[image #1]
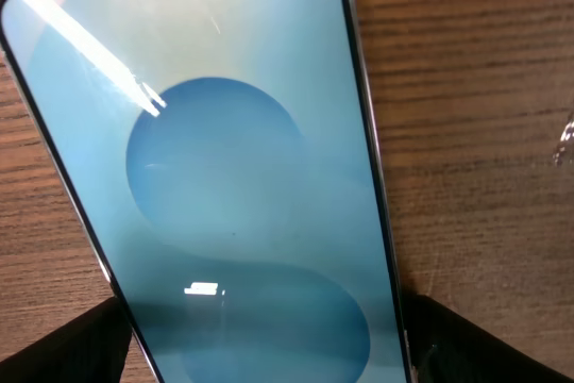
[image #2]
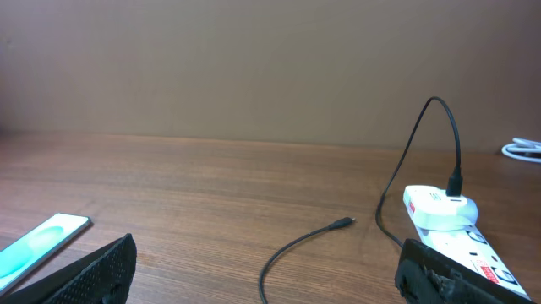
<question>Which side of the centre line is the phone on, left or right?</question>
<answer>Left.</answer>
